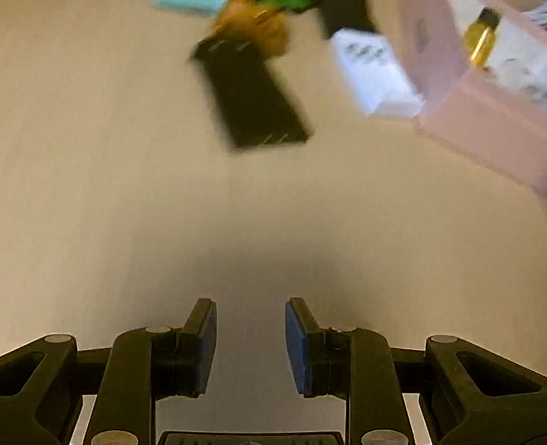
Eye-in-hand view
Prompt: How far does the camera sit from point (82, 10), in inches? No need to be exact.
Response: Roughly 11 in from the viewpoint.

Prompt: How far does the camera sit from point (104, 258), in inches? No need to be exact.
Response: Roughly 8 in from the viewpoint.

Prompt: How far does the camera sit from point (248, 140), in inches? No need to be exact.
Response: Roughly 10 in from the viewpoint.

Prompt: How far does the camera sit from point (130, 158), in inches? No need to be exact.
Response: Roughly 9 in from the viewpoint.

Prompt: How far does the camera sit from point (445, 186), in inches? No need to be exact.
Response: Roughly 12 in from the viewpoint.

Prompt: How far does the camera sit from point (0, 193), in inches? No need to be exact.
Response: Roughly 8 in from the viewpoint.

